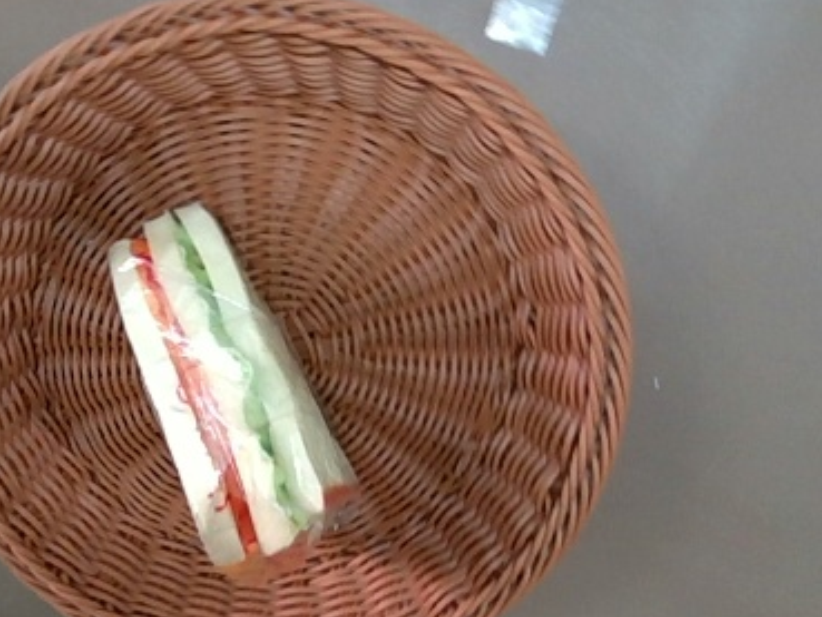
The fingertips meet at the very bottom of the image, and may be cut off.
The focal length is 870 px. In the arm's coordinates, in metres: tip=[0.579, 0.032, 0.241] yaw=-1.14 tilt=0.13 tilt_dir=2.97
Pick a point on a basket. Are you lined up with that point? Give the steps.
Basket: at (411, 217)
Where the gripper would land: (309, 305)
Gap right in the image ≈ 0.044 m
Gap up in the image ≈ 0.039 m
Image right, in the arm's axes = (cos(yaw), sin(yaw)) = (cos(-1.14), sin(-1.14)) = (0.418, -0.909)
Image up, in the arm's axes = (-sin(yaw), cos(yaw)) = (0.909, 0.418)
Move = gap right × image right + gap up × image up = 0.044 × (0.418, -0.909) + 0.039 × (0.909, 0.418) = (0.054, -0.024) m
Goal = tip + move = (0.579, 0.032) + (0.054, -0.024) = (0.633, 0.008) m
Length of the move = √(0.054² + (-0.024)²) = 0.059 m
Lined up (within 0.02 m)? 0.059 ≥ 0.02, so no
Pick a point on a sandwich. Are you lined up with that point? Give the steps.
Sandwich: at (261, 466)
Where the gripper would land: (309, 305)
Gap right in the image ≈ -0.011 m
Gap up in the image ≈ -0.032 m
Image right, in the arm's axes = (cos(yaw), sin(yaw)) = (cos(-1.14), sin(-1.14)) = (0.418, -0.909)
Image up, in the arm's axes = (-sin(yaw), cos(yaw)) = (0.909, 0.418)
Move = gap right × image right + gap up × image up = -0.011 × (0.418, -0.909) + (-0.032) × (0.909, 0.418) = (-0.034, -0.003) m
Goal = tip + move = (0.579, 0.032) + (-0.034, -0.003) = (0.545, 0.029) m
Length of the move = √((-0.034)² + (-0.003)²) = 0.034 m
Lined up (within 0.02 m)? 0.034 ≥ 0.02, so no
